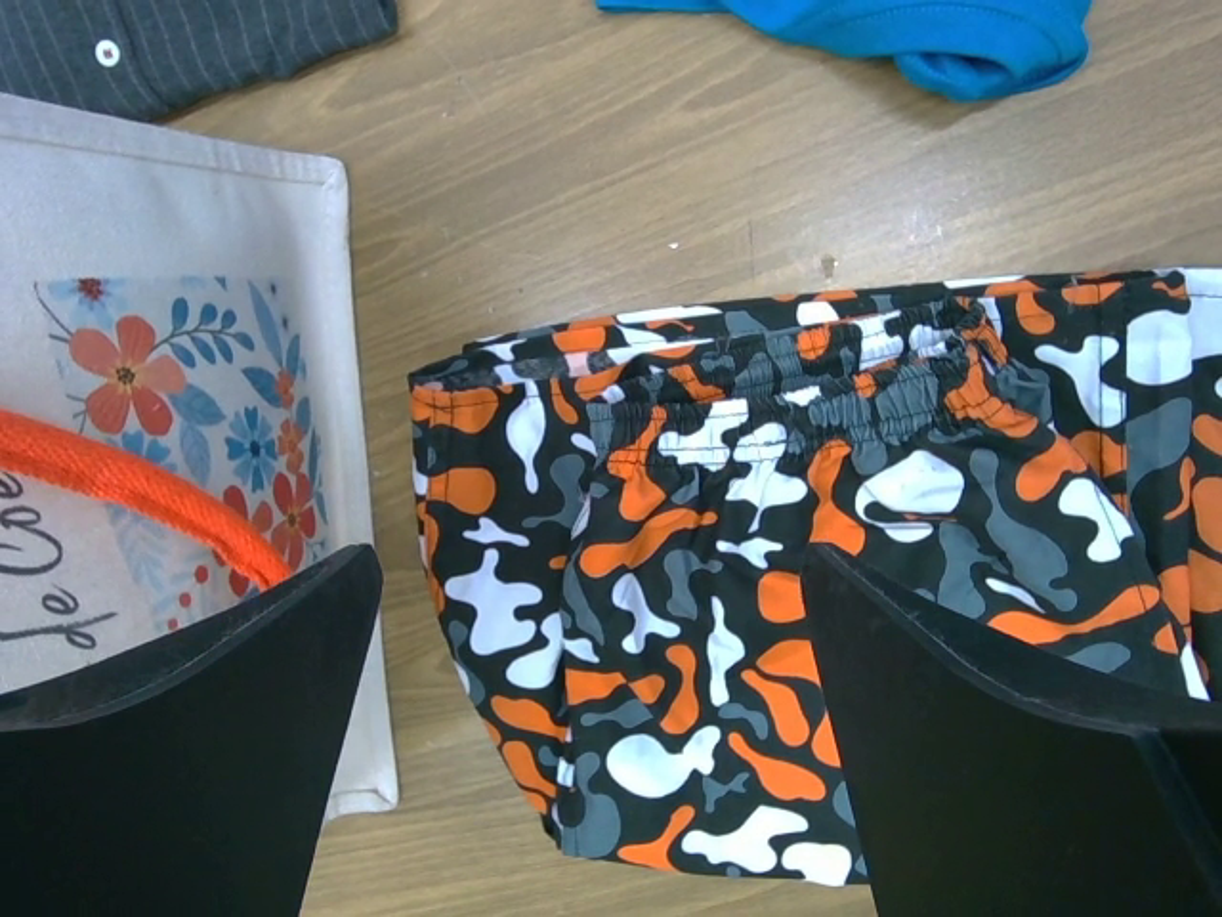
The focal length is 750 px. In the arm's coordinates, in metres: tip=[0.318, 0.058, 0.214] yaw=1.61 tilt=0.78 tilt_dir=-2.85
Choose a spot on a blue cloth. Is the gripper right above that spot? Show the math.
Blue cloth: at (965, 48)
Going straight down, the gripper lands at: (700, 459)
Error right in the image ≈ 0.094 m
Error up in the image ≈ 0.147 m
Image right, in the arm's axes = (cos(yaw), sin(yaw)) = (cos(1.61), sin(1.61)) = (-0.039, 0.999)
Image up, in the arm's axes = (-sin(yaw), cos(yaw)) = (-0.999, -0.039)
Move = error right × image right + error up × image up = 0.094 × (-0.039, 0.999) + 0.147 × (-0.999, -0.039) = (-0.151, 0.088) m
Goal = tip + move = (0.318, 0.058) + (-0.151, 0.088) = (0.167, 0.146) m
Distance to move = √((-0.151)² + 0.088²) = 0.175 m
Lined up (within 0.02 m)? 0.175 ≥ 0.02, so no
